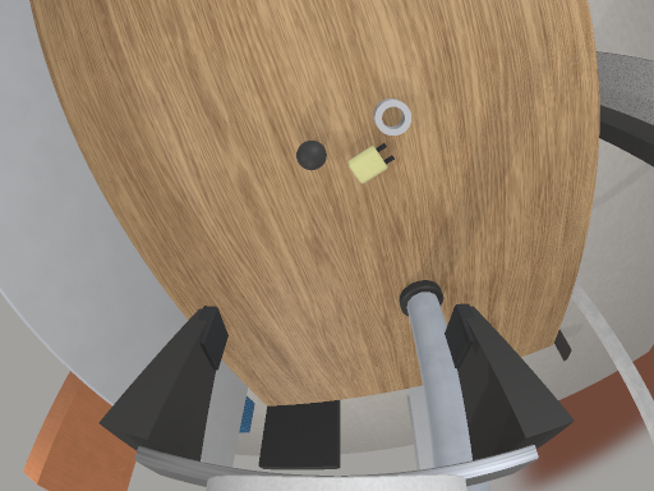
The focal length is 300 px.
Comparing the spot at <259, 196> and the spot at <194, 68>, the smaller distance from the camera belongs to the spot at <194, 68>.
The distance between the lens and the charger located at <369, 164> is 40.9 cm.
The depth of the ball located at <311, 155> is 38.3 cm.
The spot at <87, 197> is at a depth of 50.5 cm.
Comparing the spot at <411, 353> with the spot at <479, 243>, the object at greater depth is the spot at <411, 353>.
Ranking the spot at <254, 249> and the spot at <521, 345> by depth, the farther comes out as the spot at <521, 345>.
